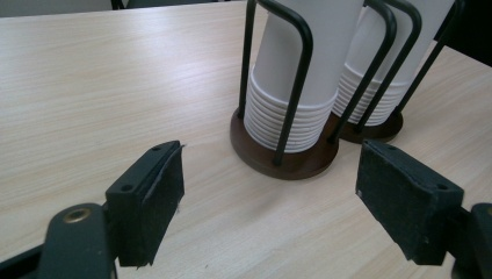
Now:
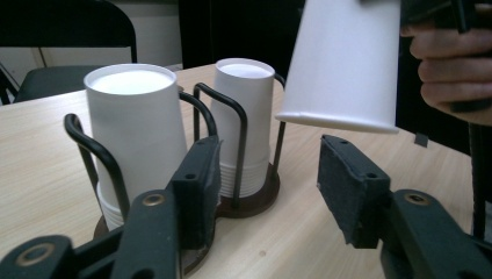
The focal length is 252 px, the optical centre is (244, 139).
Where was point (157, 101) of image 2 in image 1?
out of view
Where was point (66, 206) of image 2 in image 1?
[198, 100]
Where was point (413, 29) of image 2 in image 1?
out of view
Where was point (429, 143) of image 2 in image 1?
out of view
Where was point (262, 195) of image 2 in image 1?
[385, 128]
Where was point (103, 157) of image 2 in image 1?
[303, 27]
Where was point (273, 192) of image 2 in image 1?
[397, 127]
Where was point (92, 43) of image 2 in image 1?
out of view
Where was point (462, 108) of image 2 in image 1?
out of view
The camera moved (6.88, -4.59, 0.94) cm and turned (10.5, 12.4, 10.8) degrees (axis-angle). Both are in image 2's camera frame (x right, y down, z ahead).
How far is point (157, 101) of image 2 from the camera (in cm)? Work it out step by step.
In image 1: out of view, so can't triangulate
Depth by eye: about 15.3 cm
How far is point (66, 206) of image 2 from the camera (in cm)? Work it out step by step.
In image 1: (198, 100)
Lens distortion: small
Without the rotation = (198, 100) rotated by (-10.5, -12.4, -10.8) degrees = (137, 161)
Disparity in x = 137 - 66 = 71 px
Pixels from centre = 137 - 244 = -107 px
Depth = (focal length * move right - pixels from centre * move ahead) / disparity = (252 * 6.88 - (-107) * 0.94) / 71 = (1733.76 - (-100.58)) / 71 = 1834.34 / 71 = 25.8 cm
